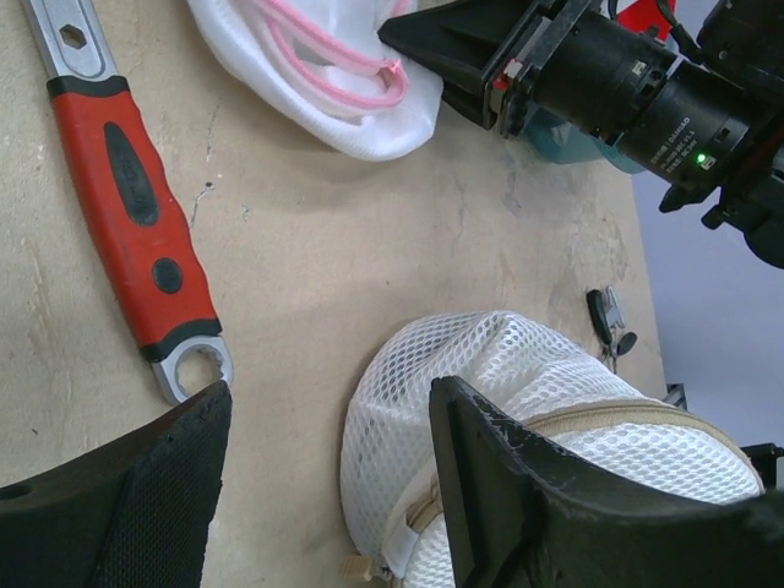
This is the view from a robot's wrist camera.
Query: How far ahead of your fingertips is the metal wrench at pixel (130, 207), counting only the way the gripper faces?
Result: 7.6cm
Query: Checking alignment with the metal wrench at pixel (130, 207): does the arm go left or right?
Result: left
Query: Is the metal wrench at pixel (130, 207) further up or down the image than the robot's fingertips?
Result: up
